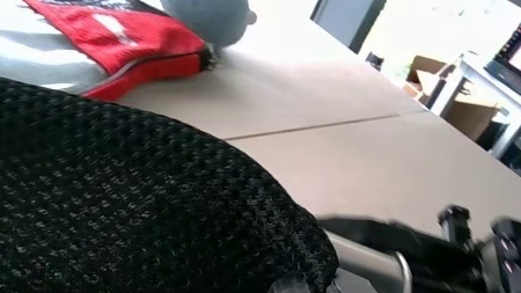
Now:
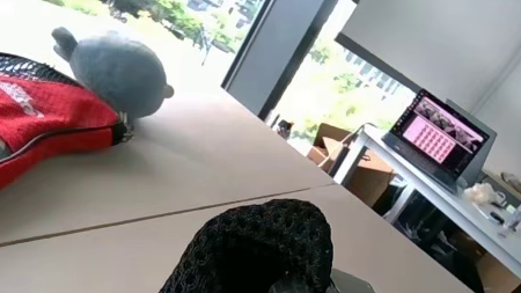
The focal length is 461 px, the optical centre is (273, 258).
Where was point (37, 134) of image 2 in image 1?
[132, 60]
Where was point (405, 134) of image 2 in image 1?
[512, 61]
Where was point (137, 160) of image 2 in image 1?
[223, 87]
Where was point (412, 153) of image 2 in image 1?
[520, 82]
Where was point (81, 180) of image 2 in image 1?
[172, 104]
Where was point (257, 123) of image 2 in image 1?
[346, 52]
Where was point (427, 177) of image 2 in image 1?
out of view
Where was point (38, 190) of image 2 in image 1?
hidden
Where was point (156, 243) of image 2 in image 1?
hidden
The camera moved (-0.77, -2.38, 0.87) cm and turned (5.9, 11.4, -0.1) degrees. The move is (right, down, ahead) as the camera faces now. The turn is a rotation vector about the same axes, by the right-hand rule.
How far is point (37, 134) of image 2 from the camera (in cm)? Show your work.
Match in image 1: (132, 60)
Lens distortion: small
Corrected for the turn = (132, 60) rotated by (-5.9, -11.4, 0.1) degrees = (32, 100)
Disparity in y = 100 − 134 = -34 px
Pixels from centre = 100 − 258 = -158 px
Depth = (focal length × move down − pixels from centre × move ahead) / disparity = (461 × (-2.38) − (-158) × 0.87) / (-34) = (-1097.18 − (-137.46)) / (-34) = -959.72 / (-34) = 28.2 cm
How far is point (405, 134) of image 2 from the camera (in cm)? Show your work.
Match in image 1: (512, 61)
Lens distortion: small
Corrected for the turn = (512, 61) rotated by (-5.9, -11.4, 0.1) degrees = (399, 128)
Disparity in x = 399 − 405 = -6 px, too small to triangulate
Estimated depth ≈ 110.2 cm
